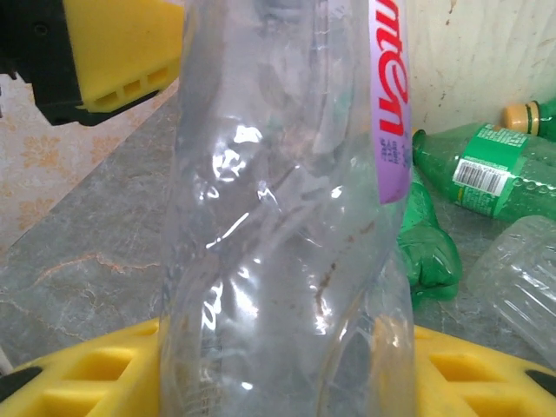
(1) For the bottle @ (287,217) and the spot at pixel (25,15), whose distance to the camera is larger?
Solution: The spot at pixel (25,15) is the more distant one.
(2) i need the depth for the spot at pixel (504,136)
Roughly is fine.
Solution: About 226 mm from the camera.
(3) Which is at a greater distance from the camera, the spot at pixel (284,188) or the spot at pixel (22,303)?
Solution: Looks like the spot at pixel (22,303).
